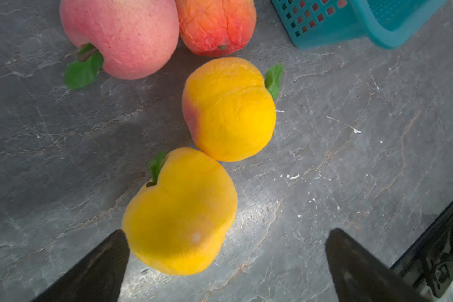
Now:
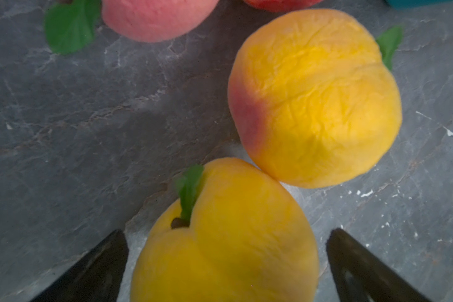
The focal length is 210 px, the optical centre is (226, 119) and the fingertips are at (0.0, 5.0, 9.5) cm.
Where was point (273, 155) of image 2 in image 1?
[204, 138]
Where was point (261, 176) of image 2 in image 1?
[200, 153]
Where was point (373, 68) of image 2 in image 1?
[253, 88]
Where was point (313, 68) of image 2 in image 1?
[219, 89]
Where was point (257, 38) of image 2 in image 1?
[193, 75]
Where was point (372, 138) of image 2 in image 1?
[253, 123]
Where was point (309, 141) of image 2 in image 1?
[220, 127]
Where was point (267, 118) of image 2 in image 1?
[199, 117]
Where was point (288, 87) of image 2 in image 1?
[207, 100]
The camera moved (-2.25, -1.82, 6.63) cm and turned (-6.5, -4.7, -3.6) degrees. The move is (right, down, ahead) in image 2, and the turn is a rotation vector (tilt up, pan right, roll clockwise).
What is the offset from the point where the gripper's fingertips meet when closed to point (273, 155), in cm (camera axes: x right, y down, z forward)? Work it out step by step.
Same point in image 1: (204, 138)
Lens distortion: small
Corrected for the turn = (204, 138) rotated by (6.5, 4.7, 3.6) degrees = (221, 113)
Parallax in x = 221 − 273 = -52 px
Pixels from centre = 221 − 226 = -5 px
Depth = (focal length × move right − pixels from centre × move ahead) ÷ parallax = (210 × (-2.25) − (-5) × 6.63) ÷ (-52) = (-472.5 − (-33.15)) ÷ (-52) = -439.35 ÷ (-52) = 8.4 cm
Right of the camera = (x − centre x) × depth ÷ focal length = (273 − 226) × 8.4 ÷ 210 = 1.9 cm
Down from the camera = (y − centre y) × depth ÷ focal length = (155 − 119) × 8.4 ÷ 210 = 1.4 cm
From the fingertips = (right, down, depth) − fingertips = (1.9, 1.4, 8.4) − (0.0, 5.0, 9.5) = (1.9, -3.6, -1.1) cm
Between the fingers? no
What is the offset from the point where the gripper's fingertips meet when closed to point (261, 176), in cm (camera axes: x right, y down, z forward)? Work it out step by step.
Same point in image 1: (200, 153)
Lens distortion: small
Corrected for the turn = (200, 153) rotated by (6.5, 4.7, 3.6) degrees = (216, 128)
Parallax in y = 128 − 176 = -48 px
Pixels from centre = 128 − 119 = 9 px
Depth = (focal length × move down − pixels from centre × move ahead) ÷ parallax = (210 × (-1.82) − 9 × 6.63) ÷ (-48) = (-382.2 − 59.67) ÷ (-48) = -441.87 ÷ (-48) = 9.2 cm
Right of the camera = (x − centre x) × depth ÷ focal length = (261 − 226) × 9.2 ÷ 210 = 1.5 cm
Down from the camera = (y − centre y) × depth ÷ focal length = (176 − 119) × 9.2 ÷ 210 = 2.5 cm
From the fingertips = (right, down, depth) − fingertips = (1.5, 2.5, 9.2) − (0.0, 5.0, 9.5) = (1.5, -2.5, -0.3) cm
Between the fingers? no
